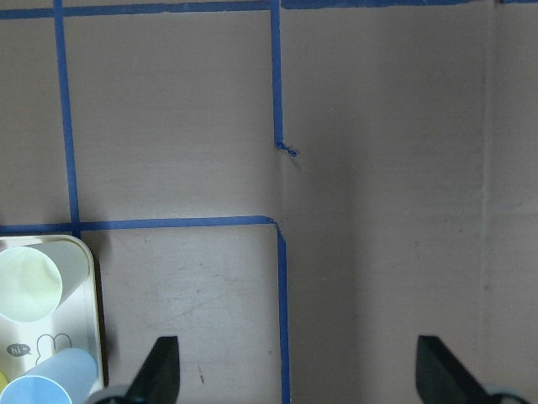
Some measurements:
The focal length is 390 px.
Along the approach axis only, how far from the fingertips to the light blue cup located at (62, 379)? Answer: 0.225 metres
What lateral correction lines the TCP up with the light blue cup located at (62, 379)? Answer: left 0.227 metres
